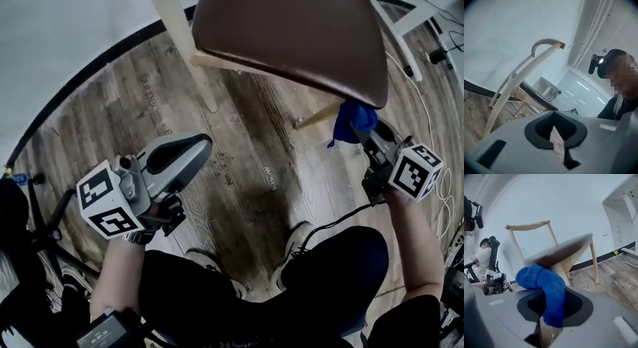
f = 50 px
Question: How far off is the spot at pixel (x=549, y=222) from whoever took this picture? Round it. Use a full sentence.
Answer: In this image, the depth of the spot at pixel (x=549, y=222) is roughly 47 centimetres.

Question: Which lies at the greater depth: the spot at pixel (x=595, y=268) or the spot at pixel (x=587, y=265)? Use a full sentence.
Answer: Checking the spot at pixel (x=595, y=268) against the spot at pixel (x=587, y=265), the farther from the camera turns out to be the spot at pixel (x=587, y=265).

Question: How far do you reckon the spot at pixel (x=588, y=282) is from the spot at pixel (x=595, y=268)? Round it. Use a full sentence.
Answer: The 3D distance between the spot at pixel (x=588, y=282) and the spot at pixel (x=595, y=268) comes to 18 centimetres.

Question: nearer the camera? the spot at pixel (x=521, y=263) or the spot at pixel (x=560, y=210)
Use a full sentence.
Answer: The nearer to the camera, of the spot at pixel (x=521, y=263) and the spot at pixel (x=560, y=210), is the spot at pixel (x=560, y=210).

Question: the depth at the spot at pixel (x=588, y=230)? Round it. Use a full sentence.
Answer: The camera sees the spot at pixel (x=588, y=230) at a depth of 52 centimetres.

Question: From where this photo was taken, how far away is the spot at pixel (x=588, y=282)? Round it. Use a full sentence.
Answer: Looking through the camera, the spot at pixel (x=588, y=282) is about 44 centimetres away.

